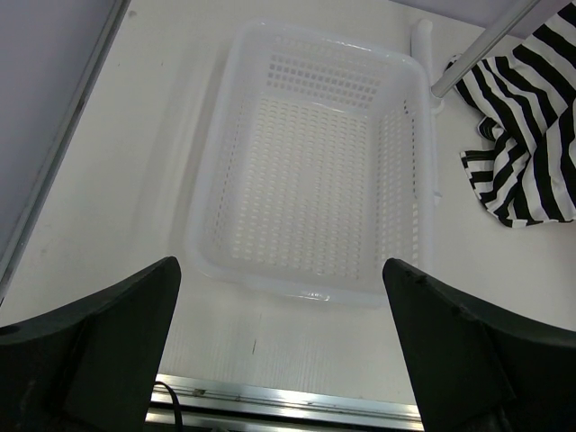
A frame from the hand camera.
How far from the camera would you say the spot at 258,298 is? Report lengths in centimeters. approx. 43.5 centimeters
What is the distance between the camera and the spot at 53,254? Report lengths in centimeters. approx. 40.7 centimeters
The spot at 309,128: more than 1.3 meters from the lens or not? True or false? false
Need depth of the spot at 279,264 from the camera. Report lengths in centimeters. approx. 44.9 centimeters
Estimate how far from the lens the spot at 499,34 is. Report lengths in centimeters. approx. 43.7 centimeters
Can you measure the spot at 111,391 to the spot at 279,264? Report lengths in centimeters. approx. 36.1 centimeters
